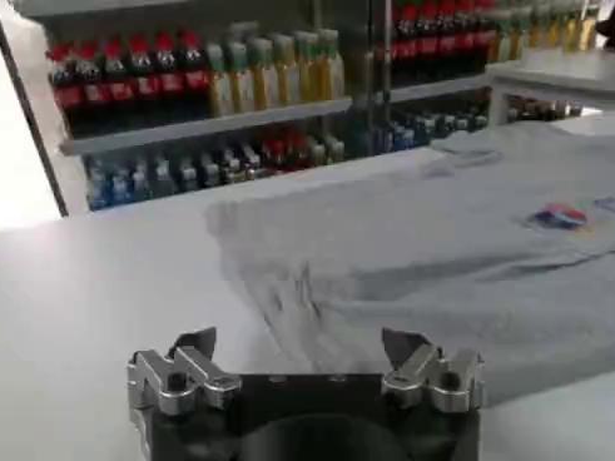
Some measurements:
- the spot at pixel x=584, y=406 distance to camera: 22.4 cm.
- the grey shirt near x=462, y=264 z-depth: 34.4 cm.
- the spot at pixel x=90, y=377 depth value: 25.5 cm.
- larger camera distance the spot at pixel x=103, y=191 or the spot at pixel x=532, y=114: The spot at pixel x=532, y=114.
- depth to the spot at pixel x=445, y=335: 27.6 cm.
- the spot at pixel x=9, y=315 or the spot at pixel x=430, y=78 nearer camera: The spot at pixel x=9, y=315.
